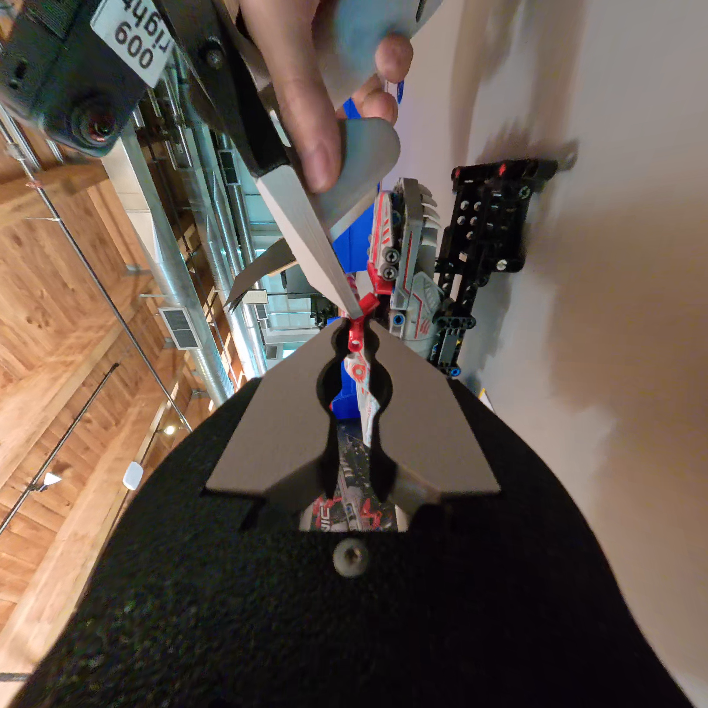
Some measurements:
Question: In this image, which is closer: the spot at pixel 107,443 or the spot at pixel 138,367? Tell me briefly.
Answer: That would be the spot at pixel 107,443.

Question: Can you measure the spot at pixel 107,443 to the spot at pixel 177,127 in metres? Tell me briefly.
Answer: Looks like 4.46 meters.

Question: Camera-to-spot at pixel 177,127 range in metres? Tell me briefly.
Answer: Maybe 4.35 meters.

